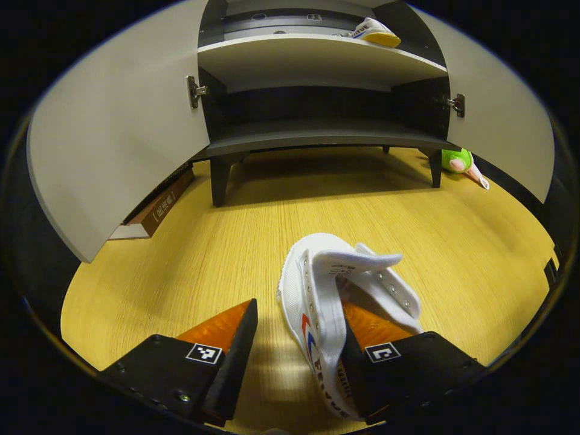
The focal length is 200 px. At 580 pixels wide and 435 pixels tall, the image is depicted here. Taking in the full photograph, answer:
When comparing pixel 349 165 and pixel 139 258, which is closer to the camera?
pixel 139 258

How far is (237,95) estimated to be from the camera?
394mm

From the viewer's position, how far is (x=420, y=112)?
312 millimetres

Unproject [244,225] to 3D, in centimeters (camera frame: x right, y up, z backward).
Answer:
(-6.9, -1.3, -29.0)

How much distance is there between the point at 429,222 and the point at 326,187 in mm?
201

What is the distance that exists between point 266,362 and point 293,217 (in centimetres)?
22.6

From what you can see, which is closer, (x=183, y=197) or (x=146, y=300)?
(x=146, y=300)

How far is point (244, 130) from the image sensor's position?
1.085ft

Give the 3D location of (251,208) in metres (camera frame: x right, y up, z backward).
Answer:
(-0.066, 0.018, -0.327)

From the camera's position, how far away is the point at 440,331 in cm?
11.5

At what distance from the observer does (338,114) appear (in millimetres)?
446

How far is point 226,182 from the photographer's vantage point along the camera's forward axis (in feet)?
1.051

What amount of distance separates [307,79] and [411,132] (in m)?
0.300

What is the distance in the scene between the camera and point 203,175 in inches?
18.74

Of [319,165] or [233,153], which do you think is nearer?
[233,153]

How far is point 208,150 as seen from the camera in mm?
247

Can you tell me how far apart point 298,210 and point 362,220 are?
102 millimetres
